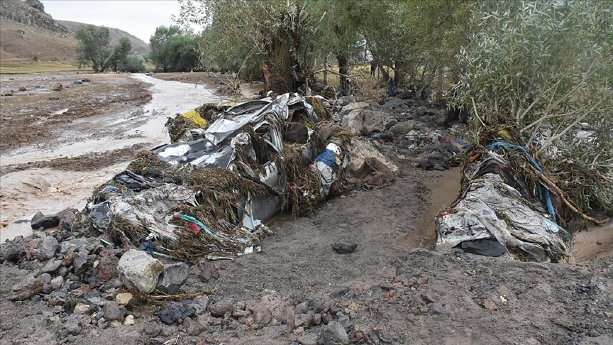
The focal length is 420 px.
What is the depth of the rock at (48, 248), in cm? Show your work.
Opposite edges: (47, 236), (47, 260)
Real span: about 28.3 cm
Span in the image = 260 - 236 = 24 px
Depth = focal length * real span / span in the image = 420 * 28.3 / 24 = 495.2 cm
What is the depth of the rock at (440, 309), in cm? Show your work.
Opposite edges: (429, 310), (449, 311)
Real span: about 16.2 cm
Span in the image = sqrt((449 - 429)^2 + (311 - 310)^2) = 20 px
Depth = focal length * real span / span in the image = 420 * 16.2 / 20 = 340.2 cm
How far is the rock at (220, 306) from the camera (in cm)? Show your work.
Opposite edges: (209, 311), (234, 301)
Real span: about 24.4 cm
Span in the image = sqrt((234 - 209)^2 + (311 - 301)^2) = 27 px
Depth = focal length * real span / span in the image = 420 * 24.4 / 27 = 379.6 cm
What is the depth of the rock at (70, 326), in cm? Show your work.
Opposite edges: (60, 327), (82, 327)
Real span: about 18.4 cm
Span in the image = 82 - 60 = 22 px
Depth = focal length * real span / span in the image = 420 * 18.4 / 22 = 351.3 cm
